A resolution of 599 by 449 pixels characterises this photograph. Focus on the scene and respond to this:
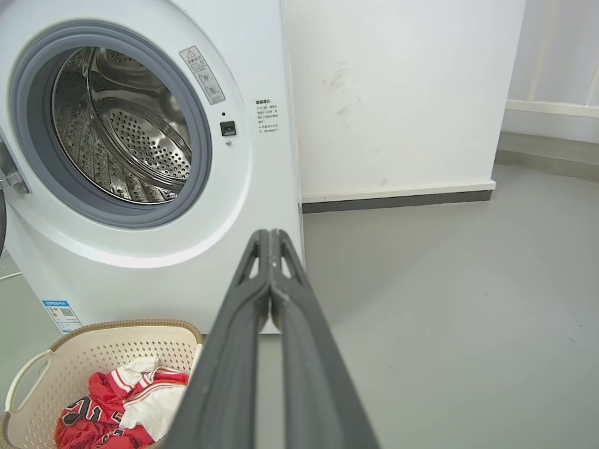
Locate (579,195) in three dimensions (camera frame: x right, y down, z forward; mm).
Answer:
(957, -100, 1135)

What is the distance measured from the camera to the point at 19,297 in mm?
875

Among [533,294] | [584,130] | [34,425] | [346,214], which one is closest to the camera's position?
[34,425]

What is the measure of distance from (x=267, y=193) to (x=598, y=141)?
64.49 inches

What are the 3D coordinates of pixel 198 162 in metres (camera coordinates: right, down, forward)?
(-0.165, -0.101, 0.483)

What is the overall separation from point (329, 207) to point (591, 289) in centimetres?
73.8

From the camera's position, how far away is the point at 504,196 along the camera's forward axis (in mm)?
1176

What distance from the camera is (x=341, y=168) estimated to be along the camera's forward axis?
3.627 feet

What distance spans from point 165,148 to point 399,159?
760 mm

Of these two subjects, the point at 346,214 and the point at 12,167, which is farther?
the point at 346,214

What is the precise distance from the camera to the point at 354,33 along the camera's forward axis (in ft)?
2.93

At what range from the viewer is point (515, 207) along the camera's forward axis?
1098mm

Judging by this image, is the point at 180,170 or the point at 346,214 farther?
the point at 346,214

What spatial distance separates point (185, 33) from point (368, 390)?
2.174ft

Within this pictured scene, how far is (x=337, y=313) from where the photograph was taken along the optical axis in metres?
0.76

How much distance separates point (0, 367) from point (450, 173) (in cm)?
142.2

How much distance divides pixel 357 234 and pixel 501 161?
83.1 centimetres

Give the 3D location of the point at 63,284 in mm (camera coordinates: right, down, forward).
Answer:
(-506, 129, 605)

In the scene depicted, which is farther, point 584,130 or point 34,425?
point 584,130

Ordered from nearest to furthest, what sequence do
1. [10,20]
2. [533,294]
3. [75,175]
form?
[10,20] → [75,175] → [533,294]

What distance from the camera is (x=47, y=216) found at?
1.768 ft

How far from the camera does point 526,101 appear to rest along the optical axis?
1.40 metres

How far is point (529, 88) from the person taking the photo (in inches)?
53.99
